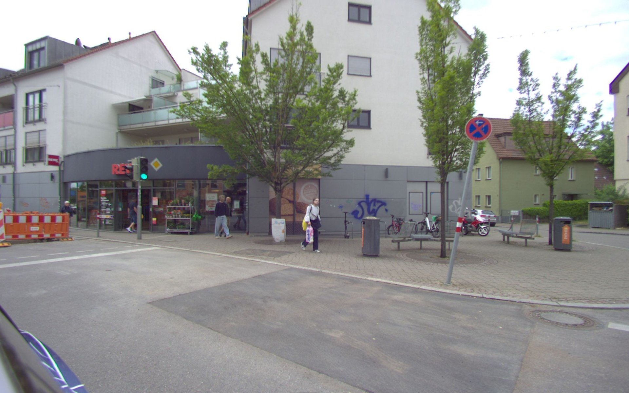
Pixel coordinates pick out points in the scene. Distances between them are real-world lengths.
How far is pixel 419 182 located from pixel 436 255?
9685mm

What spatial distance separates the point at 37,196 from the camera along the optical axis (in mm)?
22850

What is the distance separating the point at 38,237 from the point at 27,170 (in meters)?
15.0

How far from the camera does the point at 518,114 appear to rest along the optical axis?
11.9 meters

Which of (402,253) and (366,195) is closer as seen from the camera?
(402,253)

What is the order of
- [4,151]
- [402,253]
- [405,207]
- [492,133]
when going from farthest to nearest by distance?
[4,151], [405,207], [402,253], [492,133]

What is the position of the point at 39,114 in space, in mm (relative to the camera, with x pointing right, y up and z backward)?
(-18937, 5523, -22936)

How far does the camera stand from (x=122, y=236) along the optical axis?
652 inches

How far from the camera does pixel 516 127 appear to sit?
1218 centimetres

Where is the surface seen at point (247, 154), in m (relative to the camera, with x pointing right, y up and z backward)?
(-2.31, 1.48, -12.12)

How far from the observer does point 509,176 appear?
3191cm

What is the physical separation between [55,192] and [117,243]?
44.2 feet

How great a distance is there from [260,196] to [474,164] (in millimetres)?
10336

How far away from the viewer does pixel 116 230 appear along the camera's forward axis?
59.9 ft

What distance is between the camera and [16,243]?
44.7 ft

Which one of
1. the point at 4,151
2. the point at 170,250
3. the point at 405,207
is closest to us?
the point at 170,250

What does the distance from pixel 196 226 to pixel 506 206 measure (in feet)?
95.5

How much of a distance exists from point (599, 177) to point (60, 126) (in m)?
53.4

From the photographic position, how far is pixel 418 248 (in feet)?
34.4

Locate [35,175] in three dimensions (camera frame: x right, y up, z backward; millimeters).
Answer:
(-19238, 1382, -22935)

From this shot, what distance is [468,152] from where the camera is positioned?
808 cm

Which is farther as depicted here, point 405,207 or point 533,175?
point 533,175

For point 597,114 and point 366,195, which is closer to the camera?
point 597,114
